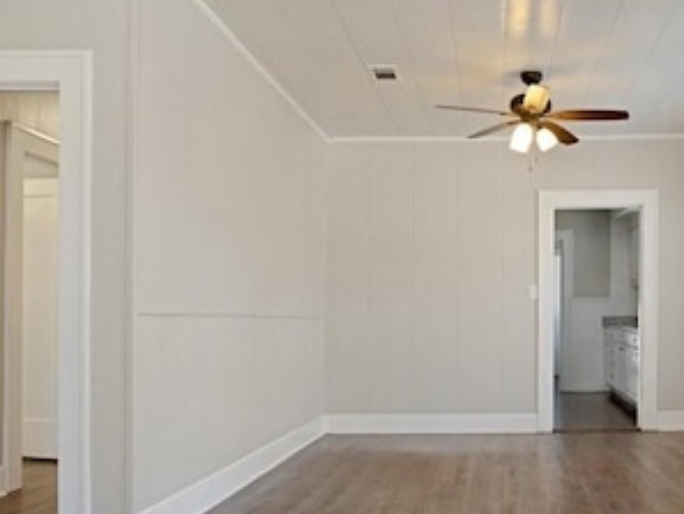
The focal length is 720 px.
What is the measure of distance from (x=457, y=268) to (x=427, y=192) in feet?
2.45

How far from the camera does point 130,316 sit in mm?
3325

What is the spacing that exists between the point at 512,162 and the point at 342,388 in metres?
2.60

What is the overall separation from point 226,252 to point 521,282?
10.0 ft

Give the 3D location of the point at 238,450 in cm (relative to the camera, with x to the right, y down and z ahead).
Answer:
(-61, 119, 449)

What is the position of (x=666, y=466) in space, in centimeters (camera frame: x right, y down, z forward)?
(223, 144, 451)

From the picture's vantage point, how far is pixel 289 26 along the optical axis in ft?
14.4

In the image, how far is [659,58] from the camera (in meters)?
4.52

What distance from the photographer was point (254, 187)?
4941 mm

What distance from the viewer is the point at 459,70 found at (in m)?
4.89

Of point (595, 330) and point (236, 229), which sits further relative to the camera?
point (595, 330)

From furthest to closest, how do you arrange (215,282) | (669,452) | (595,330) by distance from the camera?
(595,330), (669,452), (215,282)

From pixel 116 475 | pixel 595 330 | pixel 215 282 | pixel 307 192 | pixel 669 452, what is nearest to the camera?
pixel 116 475

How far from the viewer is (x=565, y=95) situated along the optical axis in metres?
5.38

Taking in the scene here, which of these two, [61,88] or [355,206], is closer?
[61,88]

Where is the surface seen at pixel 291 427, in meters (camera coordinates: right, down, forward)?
(-0.37, 1.33, 5.64)

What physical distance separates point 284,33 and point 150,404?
2.29 meters

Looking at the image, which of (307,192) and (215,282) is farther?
(307,192)

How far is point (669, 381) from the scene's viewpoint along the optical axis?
6059 millimetres

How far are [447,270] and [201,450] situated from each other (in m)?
3.27

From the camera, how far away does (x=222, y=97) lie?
4434 mm

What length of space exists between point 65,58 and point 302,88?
2.20m

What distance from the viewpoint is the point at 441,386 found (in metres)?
6.50
